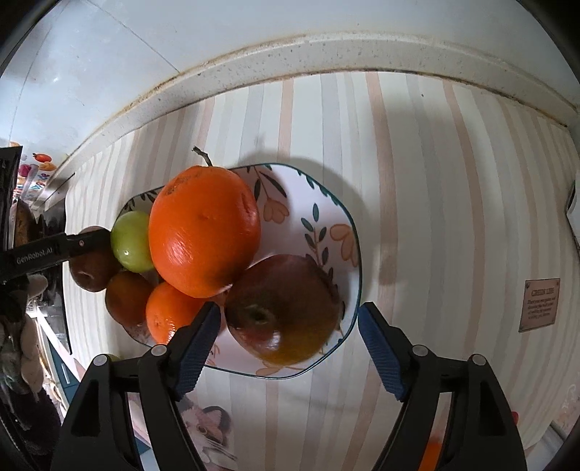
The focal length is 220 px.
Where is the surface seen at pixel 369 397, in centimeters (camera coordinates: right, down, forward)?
(6.7, 12.5, 14.5)

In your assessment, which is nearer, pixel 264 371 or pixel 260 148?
pixel 264 371

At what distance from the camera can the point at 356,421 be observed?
0.475ft

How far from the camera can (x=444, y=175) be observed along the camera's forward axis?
0.140m

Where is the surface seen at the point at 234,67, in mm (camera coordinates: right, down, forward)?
(-54, -182, 169)

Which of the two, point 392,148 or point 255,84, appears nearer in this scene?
point 392,148

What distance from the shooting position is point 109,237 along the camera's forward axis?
0.164m

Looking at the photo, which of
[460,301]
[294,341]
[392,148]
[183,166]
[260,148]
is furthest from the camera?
[183,166]

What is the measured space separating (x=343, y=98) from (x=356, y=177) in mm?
82

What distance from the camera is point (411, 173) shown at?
0.488 feet

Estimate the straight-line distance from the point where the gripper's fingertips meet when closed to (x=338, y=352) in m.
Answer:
0.065

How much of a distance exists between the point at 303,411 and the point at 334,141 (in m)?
0.234

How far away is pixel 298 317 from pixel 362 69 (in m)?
0.229

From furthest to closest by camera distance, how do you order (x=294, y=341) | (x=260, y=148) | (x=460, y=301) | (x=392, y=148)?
(x=260, y=148)
(x=392, y=148)
(x=460, y=301)
(x=294, y=341)

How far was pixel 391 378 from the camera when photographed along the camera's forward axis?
68mm

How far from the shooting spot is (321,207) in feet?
0.476

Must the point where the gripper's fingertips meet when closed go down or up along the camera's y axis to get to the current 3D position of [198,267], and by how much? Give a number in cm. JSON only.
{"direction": "up", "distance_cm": 2.5}

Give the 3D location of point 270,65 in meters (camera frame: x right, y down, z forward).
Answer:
(-0.018, -0.180, 0.170)

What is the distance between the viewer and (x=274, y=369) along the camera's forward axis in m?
0.144

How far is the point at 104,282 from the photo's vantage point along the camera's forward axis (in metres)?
0.159

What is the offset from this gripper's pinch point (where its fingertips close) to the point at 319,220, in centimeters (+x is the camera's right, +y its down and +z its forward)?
(2.0, -5.4, 2.1)

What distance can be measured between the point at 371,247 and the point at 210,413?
0.775 ft

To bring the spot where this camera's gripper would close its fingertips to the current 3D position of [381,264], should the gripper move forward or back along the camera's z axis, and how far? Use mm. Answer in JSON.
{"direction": "forward", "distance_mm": 23}

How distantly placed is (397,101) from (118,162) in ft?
1.236

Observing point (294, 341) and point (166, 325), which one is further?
point (166, 325)

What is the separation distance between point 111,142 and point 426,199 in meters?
0.454

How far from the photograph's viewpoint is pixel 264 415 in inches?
6.61
